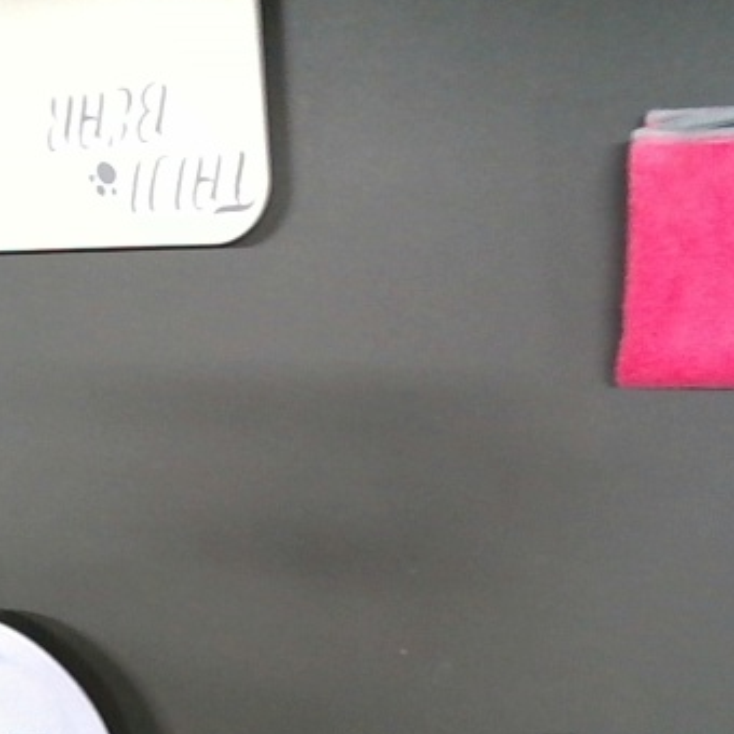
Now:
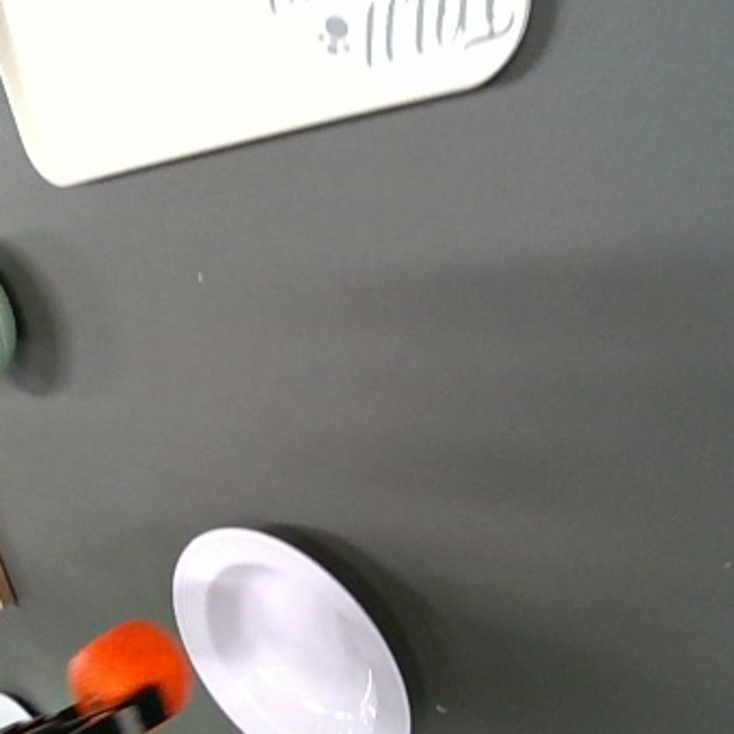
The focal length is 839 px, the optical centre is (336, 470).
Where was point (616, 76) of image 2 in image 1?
[331, 257]
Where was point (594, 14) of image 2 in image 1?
[317, 208]
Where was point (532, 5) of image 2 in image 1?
[271, 191]
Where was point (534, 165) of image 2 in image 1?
[264, 314]
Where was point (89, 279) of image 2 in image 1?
out of view
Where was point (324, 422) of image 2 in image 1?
[61, 513]
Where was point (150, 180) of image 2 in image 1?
out of view
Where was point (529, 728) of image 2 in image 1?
out of view
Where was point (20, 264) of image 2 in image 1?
out of view
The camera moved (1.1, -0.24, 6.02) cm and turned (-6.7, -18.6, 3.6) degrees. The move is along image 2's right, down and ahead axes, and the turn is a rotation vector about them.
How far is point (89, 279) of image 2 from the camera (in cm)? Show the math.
Same point in image 1: out of view, so can't triangulate
Depth: about 61.5 cm
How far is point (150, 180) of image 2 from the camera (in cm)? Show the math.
Same point in image 1: out of view, so can't triangulate
Depth: about 53.6 cm
